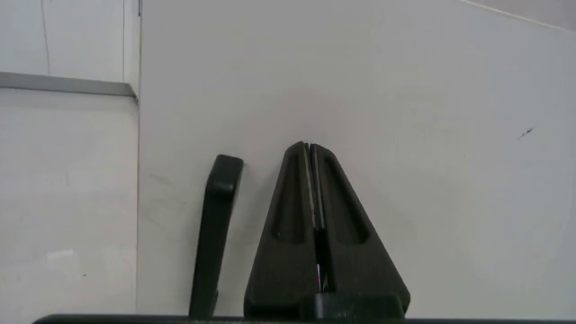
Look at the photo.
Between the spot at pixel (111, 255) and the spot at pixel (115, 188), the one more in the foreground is the spot at pixel (111, 255).
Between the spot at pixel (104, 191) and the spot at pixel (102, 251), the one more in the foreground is the spot at pixel (102, 251).
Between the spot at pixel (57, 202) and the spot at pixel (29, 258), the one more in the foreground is the spot at pixel (29, 258).
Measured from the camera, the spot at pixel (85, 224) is 100.1 centimeters away.
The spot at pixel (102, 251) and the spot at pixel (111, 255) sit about 3.2 centimeters from each other.
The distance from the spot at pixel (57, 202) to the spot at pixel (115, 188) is 20.4 centimeters.
